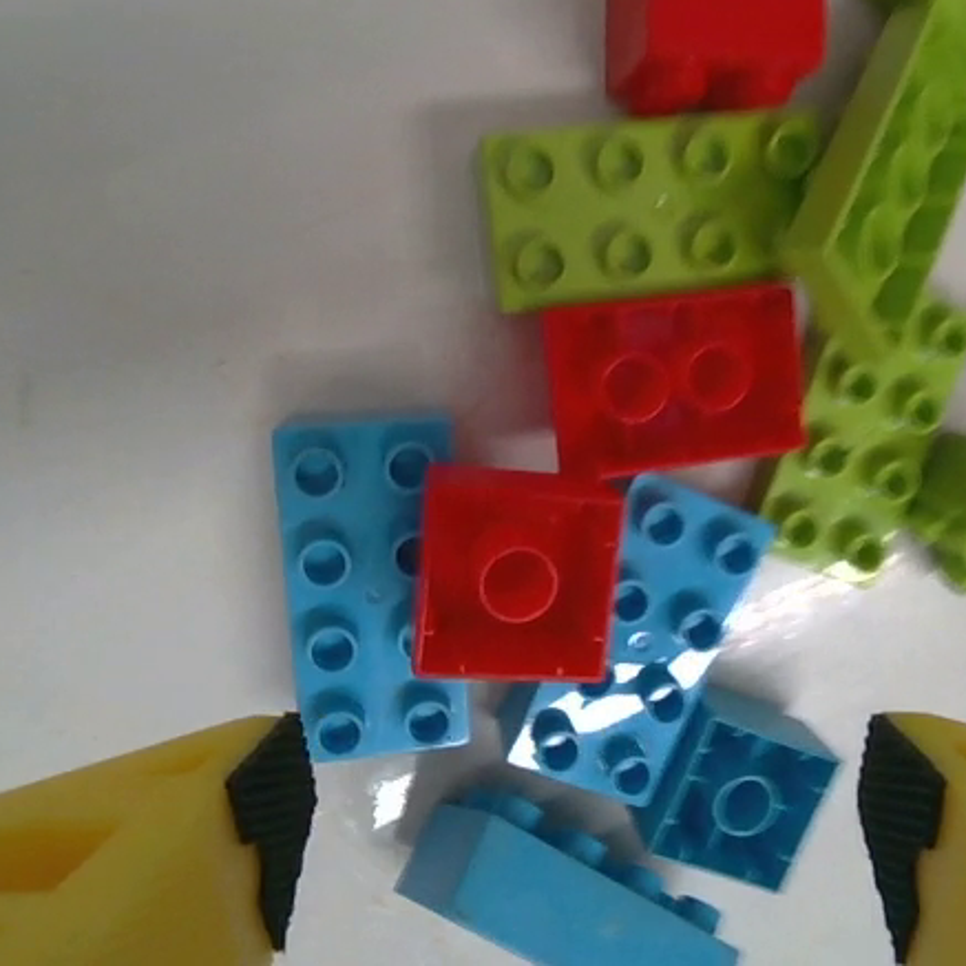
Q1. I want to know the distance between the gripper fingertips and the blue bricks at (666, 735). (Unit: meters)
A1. Approximately 0.09 meters.

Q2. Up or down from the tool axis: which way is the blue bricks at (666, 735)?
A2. Down.

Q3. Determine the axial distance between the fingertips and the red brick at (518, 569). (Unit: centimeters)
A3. Approximately 5 centimeters.

